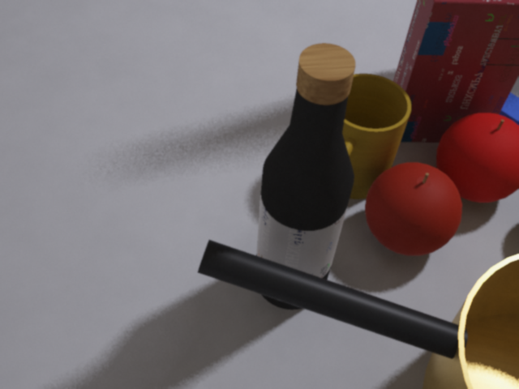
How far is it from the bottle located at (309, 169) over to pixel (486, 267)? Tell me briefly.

About 0.242m apart.

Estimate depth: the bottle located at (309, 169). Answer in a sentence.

That's 0.351m.

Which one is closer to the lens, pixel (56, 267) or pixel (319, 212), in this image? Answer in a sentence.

The nearer one is pixel (319, 212).

